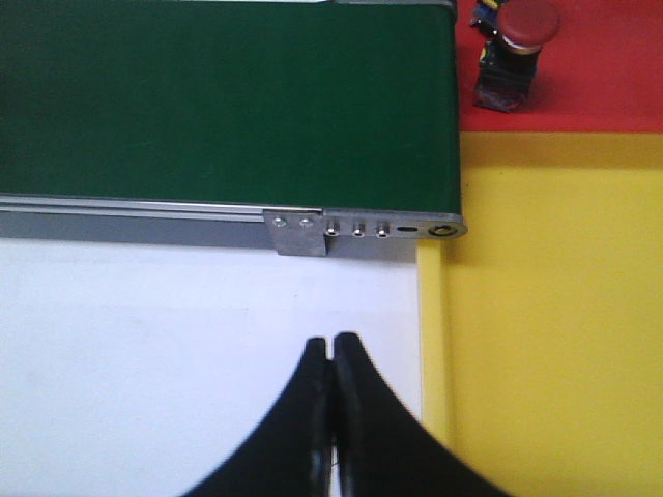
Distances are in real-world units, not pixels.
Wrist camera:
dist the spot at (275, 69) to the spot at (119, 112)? 100mm
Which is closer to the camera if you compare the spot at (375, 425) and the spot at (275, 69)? the spot at (375, 425)
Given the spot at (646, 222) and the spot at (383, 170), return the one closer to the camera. the spot at (383, 170)
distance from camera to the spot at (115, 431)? 313mm
